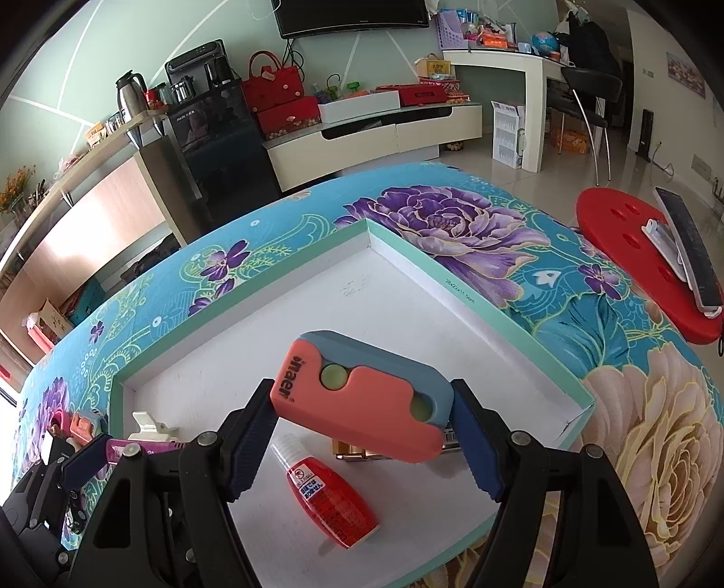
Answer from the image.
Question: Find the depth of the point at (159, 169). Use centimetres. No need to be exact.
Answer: About 72 centimetres from the camera.

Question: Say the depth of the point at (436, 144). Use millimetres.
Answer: Its depth is about 1333 millimetres.

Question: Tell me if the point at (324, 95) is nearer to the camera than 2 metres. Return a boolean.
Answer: true

